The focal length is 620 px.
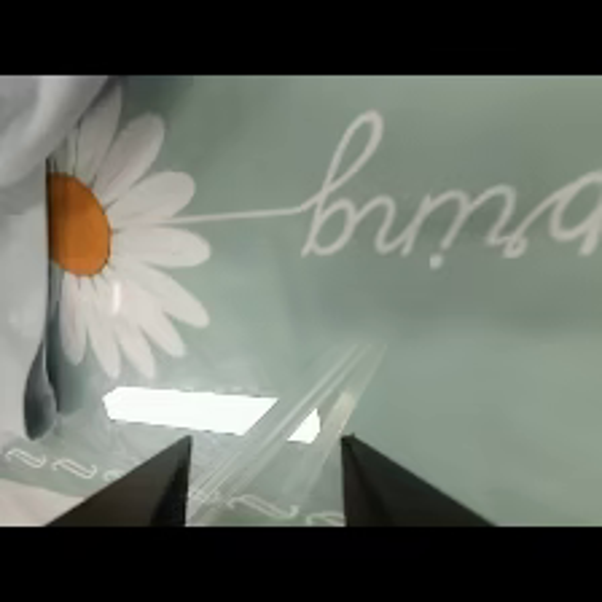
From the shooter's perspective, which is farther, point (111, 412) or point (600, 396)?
point (111, 412)

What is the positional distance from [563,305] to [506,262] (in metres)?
0.018

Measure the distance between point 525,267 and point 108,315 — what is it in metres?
0.166

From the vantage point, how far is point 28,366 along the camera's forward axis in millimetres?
285

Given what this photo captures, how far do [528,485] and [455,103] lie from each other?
0.116 meters

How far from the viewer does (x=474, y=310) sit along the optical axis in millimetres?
178

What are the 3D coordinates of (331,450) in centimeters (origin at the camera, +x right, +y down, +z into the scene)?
(2.6, 4.3, 22.8)

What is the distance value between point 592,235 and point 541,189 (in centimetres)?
1.7

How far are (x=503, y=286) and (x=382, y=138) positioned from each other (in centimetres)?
5.3

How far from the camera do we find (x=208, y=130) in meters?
0.199

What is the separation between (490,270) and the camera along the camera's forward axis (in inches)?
6.71

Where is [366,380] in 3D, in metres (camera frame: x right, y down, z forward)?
(0.035, 0.015, 0.207)

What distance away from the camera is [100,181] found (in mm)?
230

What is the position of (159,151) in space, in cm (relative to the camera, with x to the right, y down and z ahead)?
(-3.5, -6.3, 21.2)

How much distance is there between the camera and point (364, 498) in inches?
6.57

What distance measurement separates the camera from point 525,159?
0.156 metres

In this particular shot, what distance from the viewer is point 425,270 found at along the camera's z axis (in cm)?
18.1

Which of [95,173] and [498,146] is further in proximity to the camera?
[95,173]

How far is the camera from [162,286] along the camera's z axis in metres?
0.237
